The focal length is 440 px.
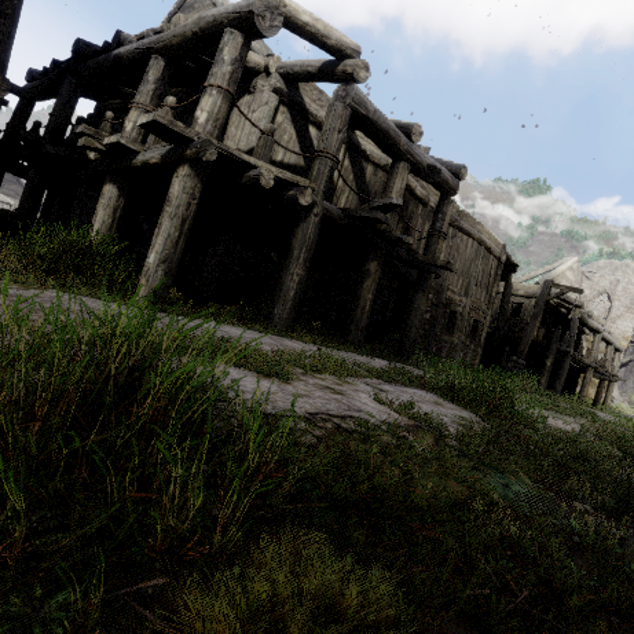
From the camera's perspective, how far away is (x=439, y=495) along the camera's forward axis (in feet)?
8.65

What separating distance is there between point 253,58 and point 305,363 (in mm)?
7605

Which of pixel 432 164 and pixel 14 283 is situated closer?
pixel 14 283

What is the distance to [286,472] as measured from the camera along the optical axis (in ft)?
6.97

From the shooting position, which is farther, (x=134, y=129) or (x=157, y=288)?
(x=134, y=129)

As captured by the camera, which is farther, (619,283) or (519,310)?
(619,283)

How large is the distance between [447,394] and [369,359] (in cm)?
166

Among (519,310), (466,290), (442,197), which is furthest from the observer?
(519,310)

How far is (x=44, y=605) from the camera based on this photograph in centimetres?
125

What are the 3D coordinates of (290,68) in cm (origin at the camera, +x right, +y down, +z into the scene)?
(-53, -520, 933)

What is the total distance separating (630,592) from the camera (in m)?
2.35

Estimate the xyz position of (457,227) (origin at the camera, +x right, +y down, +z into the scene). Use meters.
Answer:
(5.29, -3.33, 16.54)

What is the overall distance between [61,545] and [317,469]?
1217mm

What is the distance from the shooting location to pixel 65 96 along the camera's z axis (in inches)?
424

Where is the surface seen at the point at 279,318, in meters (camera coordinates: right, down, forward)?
(-0.65, 0.04, 7.83)

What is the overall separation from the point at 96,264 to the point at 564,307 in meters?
26.3

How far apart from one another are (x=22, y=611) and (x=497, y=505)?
2.80m

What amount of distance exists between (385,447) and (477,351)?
1845 cm

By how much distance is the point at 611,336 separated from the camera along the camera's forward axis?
29.6 meters

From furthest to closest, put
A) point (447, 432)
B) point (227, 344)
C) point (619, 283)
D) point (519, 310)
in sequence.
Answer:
point (619, 283) → point (519, 310) → point (227, 344) → point (447, 432)

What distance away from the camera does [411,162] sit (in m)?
9.94

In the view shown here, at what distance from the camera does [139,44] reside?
869cm

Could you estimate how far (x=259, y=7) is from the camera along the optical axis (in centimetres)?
632
